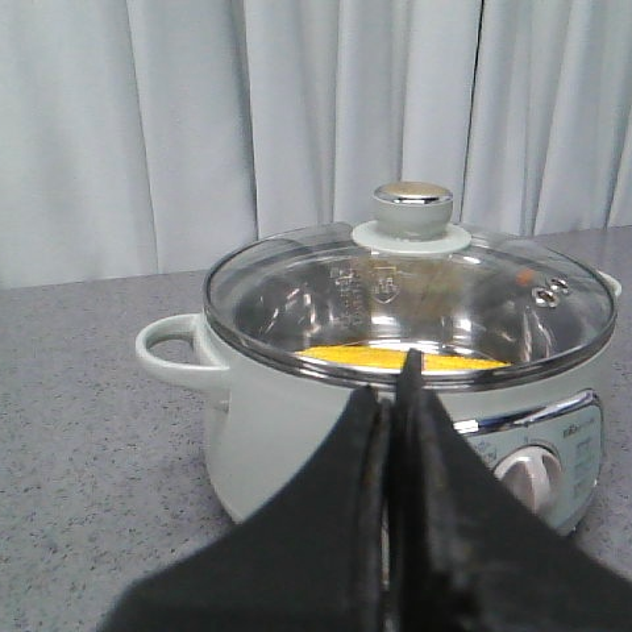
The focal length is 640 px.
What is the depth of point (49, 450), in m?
0.452
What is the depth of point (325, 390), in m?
0.290
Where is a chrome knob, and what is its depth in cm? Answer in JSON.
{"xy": [411, 199], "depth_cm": 35.8}
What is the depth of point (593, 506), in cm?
41.7
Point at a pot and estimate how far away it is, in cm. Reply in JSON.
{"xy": [308, 421], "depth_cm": 29.8}
